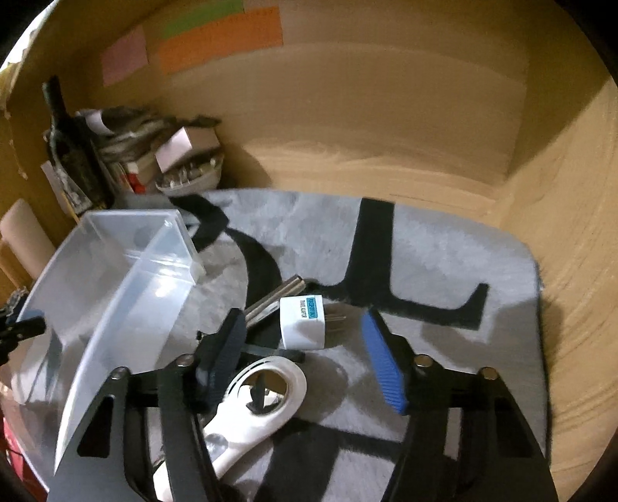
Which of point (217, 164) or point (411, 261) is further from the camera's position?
point (217, 164)

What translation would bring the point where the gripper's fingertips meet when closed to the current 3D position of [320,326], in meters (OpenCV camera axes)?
(0.010, 0.009, 0.023)

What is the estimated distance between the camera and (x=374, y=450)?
0.373 feet

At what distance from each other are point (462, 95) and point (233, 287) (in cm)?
34.3

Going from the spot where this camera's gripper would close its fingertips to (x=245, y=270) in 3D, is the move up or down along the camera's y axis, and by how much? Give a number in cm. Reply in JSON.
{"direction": "up", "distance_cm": 2.4}

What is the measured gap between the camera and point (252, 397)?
0.119 meters

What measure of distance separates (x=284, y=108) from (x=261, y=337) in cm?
27.9

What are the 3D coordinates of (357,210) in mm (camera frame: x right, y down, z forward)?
(64, -55, 273)

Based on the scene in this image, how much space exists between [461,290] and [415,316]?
0.060m

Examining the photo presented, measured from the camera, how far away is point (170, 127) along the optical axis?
26.6cm

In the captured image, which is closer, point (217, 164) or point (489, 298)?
point (489, 298)

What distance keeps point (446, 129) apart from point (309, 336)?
0.290 meters

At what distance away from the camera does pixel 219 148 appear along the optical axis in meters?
0.333

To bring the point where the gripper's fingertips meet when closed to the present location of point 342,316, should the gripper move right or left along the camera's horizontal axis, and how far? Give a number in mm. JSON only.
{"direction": "right", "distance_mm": 31}

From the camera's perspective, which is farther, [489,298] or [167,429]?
[489,298]

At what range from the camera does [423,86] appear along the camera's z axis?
0.204 m

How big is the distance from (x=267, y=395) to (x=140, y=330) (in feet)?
0.469

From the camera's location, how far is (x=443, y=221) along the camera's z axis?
0.241m

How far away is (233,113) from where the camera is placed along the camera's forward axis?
0.963 feet

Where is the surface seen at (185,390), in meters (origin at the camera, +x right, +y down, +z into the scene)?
(-0.037, 0.042, 0.060)

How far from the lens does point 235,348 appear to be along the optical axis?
9.2 centimetres

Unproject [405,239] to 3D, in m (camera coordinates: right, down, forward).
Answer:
(0.109, -0.018, 0.237)

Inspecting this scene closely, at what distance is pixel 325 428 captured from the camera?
12.9 cm

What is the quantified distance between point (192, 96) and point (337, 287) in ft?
1.141

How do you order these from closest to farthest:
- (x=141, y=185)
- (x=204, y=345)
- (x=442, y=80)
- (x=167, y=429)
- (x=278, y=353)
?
(x=167, y=429) → (x=204, y=345) → (x=278, y=353) → (x=442, y=80) → (x=141, y=185)

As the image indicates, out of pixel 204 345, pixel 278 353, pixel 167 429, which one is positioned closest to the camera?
pixel 167 429

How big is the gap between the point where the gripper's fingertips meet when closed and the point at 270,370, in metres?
0.038
